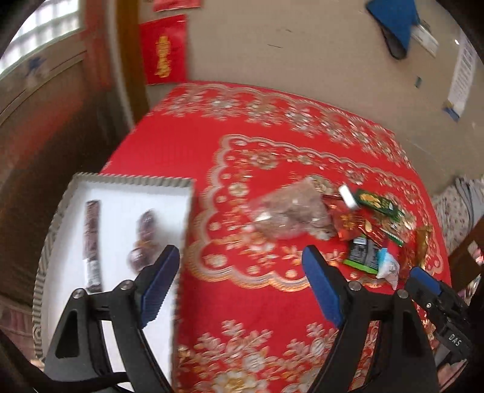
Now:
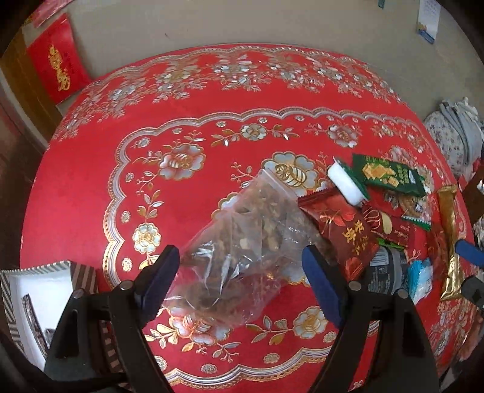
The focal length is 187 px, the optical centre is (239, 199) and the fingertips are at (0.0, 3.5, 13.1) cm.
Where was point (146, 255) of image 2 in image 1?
[236, 197]
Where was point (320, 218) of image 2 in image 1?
[330, 206]
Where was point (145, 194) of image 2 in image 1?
[240, 169]
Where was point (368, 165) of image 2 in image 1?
[364, 194]
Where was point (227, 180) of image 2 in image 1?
[286, 177]
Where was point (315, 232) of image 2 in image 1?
[326, 211]
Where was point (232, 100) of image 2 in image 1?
[295, 138]
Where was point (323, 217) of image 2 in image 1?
[332, 206]
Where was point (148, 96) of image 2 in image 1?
[242, 115]
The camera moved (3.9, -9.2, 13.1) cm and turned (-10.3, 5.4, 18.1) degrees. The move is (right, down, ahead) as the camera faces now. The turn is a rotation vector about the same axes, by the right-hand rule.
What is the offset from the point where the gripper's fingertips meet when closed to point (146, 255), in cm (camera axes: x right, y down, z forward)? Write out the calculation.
Same point in image 1: (236, 197)
Lens distortion: noticeable, but triangulation still works here
Corrected for the turn = (236, 197) rotated by (10.3, -5.4, -18.1) degrees = (212, 167)
Disparity in y = 167 - 255 = -88 px
Pixels from centre = 167 - 199 = -32 px
Depth = (focal length * move down - pixels from centre * move ahead) / disparity = (187 * (-9.2) - (-32) * 13.1) / (-88) = (-1720.4 - (-419.2)) / (-88) = -1301.2 / (-88) = 14.8 cm
Right of the camera ~ -8.4 cm
Down from the camera ~ 5.1 cm
From the fingertips = (right, down, depth) - fingertips = (-8.4, 5.1, 14.8) - (0.0, 3.5, 13.1) = (-8.4, 1.6, 1.7) cm
Between the fingers? no
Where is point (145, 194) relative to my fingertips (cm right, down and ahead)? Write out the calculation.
Same point in image 1: (240, 169)
Lens distortion: too large to triangulate
Estimated depth ~ 16.2 cm
Right of the camera ~ -9.1 cm
Down from the camera ~ -0.5 cm
From the fingertips = (right, down, depth) - fingertips = (-9.1, -0.5, 16.2) - (0.0, 3.5, 13.1) = (-9.1, -4.0, 3.1) cm
Between the fingers? no
